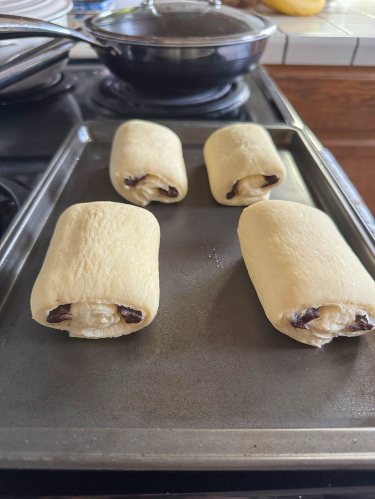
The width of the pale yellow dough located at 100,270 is 81 mm.
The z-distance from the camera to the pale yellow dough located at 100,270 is 312 mm.
